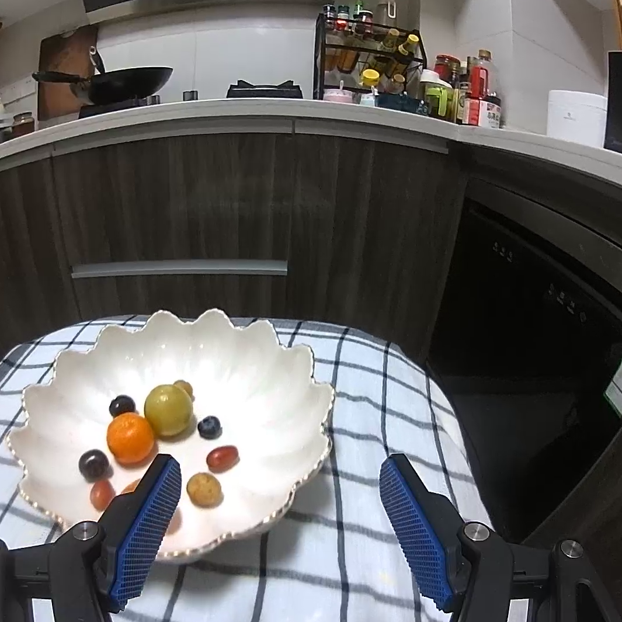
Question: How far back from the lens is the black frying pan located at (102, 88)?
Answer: 27.4 in

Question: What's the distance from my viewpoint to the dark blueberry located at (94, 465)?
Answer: 10.5 in

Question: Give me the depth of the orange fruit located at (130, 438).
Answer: 11.0 in

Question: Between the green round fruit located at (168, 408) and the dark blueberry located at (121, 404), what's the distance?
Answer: 2.4 in

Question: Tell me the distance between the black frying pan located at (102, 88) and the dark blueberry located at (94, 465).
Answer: 39.8 in

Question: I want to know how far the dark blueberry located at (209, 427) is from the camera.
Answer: 12.6 in

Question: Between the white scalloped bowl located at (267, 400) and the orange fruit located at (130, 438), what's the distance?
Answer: 5.3 in

